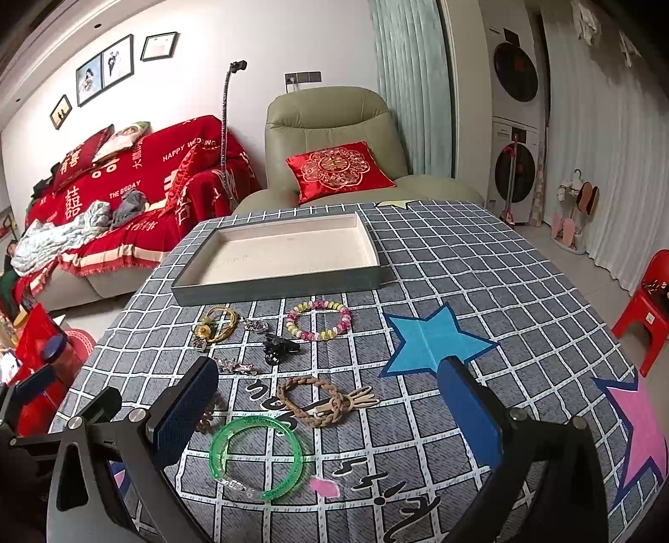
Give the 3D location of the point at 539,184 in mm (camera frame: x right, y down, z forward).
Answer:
(1813, -797, 1676)

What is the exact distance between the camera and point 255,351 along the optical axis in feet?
0.842

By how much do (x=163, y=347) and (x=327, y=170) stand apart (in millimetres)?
993

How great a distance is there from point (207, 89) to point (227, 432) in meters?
2.081

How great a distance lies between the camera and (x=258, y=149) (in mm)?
1675

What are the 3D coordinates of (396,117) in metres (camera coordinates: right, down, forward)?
(0.401, -0.983, 1.417)

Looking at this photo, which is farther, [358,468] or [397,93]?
[397,93]

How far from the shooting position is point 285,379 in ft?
0.744

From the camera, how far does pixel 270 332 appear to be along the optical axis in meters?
0.281

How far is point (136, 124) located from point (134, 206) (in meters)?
0.731

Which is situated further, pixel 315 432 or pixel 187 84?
pixel 187 84

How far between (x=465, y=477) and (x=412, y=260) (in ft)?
1.027

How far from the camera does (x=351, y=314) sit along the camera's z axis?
11.73 inches

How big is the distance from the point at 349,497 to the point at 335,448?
1.71 inches

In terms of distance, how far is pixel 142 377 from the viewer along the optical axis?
0.221m

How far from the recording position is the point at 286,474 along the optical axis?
147 millimetres

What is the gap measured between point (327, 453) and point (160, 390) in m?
0.186

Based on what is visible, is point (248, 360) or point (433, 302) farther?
point (433, 302)

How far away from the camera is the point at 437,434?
6.52 inches

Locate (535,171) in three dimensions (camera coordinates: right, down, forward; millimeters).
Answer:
(1644, -841, 1543)

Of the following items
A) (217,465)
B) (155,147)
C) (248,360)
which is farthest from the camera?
(155,147)

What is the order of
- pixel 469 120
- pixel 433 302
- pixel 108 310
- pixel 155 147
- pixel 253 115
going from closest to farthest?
pixel 433 302, pixel 469 120, pixel 108 310, pixel 155 147, pixel 253 115

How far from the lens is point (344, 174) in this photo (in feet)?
3.503
